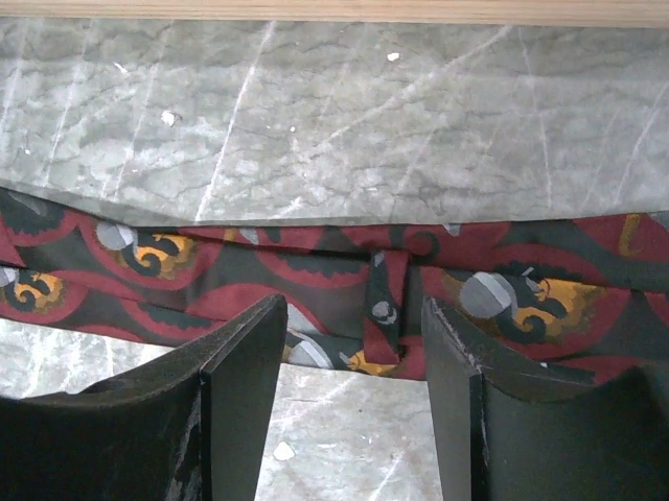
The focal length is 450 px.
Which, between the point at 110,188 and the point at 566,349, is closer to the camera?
the point at 566,349

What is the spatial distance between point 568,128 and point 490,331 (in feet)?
0.261

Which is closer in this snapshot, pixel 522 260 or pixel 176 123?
pixel 522 260

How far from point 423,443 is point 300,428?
5.7cm

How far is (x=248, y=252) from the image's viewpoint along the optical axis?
0.190 m

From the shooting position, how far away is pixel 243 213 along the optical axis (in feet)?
0.649

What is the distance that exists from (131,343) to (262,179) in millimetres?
108

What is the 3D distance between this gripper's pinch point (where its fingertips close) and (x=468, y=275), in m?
0.048

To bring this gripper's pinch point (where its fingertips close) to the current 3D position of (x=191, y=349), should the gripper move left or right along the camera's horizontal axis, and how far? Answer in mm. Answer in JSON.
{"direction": "left", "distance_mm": 37}

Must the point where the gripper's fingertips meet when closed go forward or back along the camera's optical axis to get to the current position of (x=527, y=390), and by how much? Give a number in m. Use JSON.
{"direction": "back", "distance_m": 0.082}

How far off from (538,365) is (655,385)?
0.056 metres

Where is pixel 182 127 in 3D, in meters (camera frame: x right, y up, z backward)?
(-0.064, 0.052, -0.197)

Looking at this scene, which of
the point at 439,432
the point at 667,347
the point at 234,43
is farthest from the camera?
the point at 234,43

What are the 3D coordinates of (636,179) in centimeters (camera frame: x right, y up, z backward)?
(10.9, 2.6, -15.4)

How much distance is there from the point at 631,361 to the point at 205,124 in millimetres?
191

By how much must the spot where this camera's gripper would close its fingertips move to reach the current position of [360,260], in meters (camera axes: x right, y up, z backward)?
(0.004, 0.014, -0.031)

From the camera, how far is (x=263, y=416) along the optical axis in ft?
0.395

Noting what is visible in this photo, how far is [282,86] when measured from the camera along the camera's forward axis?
18.2cm

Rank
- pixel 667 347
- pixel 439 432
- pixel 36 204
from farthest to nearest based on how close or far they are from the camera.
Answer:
pixel 36 204 > pixel 667 347 > pixel 439 432

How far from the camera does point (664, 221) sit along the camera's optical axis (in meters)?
0.152

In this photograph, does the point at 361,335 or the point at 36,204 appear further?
the point at 36,204

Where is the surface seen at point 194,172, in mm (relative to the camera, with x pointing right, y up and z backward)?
(-60, 34, -200)

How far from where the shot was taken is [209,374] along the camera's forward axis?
84mm

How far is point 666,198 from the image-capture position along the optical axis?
15.3cm

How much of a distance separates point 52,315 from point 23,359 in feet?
0.134

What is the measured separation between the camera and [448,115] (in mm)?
167

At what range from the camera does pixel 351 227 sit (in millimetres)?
184
